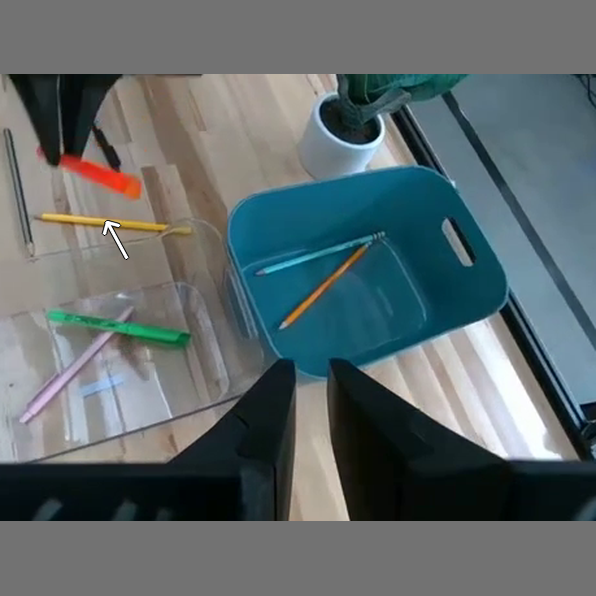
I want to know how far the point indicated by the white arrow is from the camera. 47.6 centimeters
